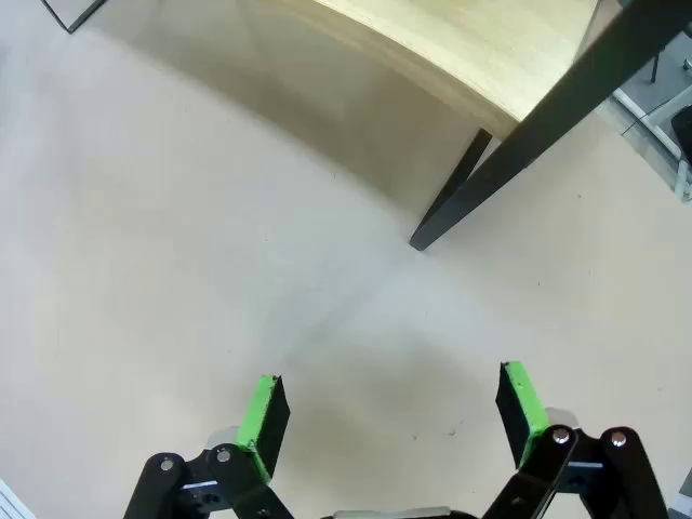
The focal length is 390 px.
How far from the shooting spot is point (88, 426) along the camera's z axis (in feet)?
0.73

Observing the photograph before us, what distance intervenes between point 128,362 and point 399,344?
0.571 ft

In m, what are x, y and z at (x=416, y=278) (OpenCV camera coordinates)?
(0.047, 0.004, 0.232)

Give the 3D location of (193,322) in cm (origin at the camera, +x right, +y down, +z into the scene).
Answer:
(-9.0, 3.2, 23.2)

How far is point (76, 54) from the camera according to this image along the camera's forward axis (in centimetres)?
28.2

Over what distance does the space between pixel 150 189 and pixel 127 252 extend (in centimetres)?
4.6

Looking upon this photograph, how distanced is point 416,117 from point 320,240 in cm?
10.8

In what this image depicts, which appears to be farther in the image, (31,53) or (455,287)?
(31,53)

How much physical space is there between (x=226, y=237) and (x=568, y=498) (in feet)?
0.94

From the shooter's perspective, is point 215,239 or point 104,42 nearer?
point 215,239

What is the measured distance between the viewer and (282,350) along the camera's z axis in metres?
0.23

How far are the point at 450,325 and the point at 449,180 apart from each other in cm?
9.3

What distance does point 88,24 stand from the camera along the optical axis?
0.29 metres

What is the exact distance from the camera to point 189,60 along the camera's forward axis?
0.27m

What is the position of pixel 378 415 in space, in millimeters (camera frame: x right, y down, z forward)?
(23, 84, 218)

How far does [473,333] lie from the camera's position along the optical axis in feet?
0.74

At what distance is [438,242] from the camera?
0.23 meters

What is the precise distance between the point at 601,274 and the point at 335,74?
0.771 feet

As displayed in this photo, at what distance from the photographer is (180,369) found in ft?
0.74

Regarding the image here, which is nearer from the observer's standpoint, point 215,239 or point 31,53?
point 215,239

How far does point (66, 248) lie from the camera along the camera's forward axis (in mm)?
245
